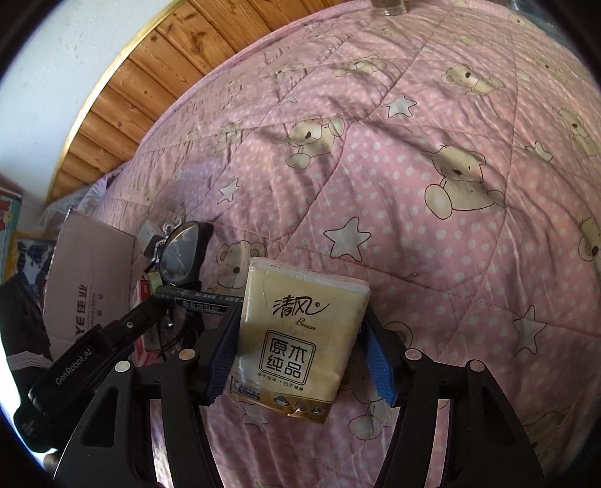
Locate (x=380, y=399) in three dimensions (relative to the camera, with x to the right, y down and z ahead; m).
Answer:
(0.044, 0.080, 0.098)

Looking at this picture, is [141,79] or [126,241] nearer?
[126,241]

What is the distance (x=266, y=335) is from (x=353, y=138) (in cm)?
14.9

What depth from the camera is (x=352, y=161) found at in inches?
6.05

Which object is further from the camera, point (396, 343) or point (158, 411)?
point (158, 411)

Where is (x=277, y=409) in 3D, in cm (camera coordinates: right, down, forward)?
(-1.0, 7.7, 9.1)

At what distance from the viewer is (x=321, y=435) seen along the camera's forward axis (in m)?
0.103

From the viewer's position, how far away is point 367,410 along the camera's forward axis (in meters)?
0.099

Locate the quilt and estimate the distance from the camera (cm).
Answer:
[413,207], 12.3 cm

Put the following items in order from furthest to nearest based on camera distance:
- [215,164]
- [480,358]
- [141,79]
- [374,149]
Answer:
[141,79]
[215,164]
[374,149]
[480,358]

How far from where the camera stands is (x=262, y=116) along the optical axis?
229 millimetres

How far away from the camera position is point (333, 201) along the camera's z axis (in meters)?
0.152

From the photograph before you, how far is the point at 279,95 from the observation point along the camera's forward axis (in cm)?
23.3

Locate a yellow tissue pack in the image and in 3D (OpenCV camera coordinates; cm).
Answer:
(297, 338), at (0.0, 3.7, 9.2)

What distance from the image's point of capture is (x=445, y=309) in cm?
9.8

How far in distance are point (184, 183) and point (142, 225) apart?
107mm

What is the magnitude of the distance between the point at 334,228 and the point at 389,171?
53 millimetres

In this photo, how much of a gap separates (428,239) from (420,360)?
0.071 m

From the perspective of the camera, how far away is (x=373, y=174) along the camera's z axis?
143 mm
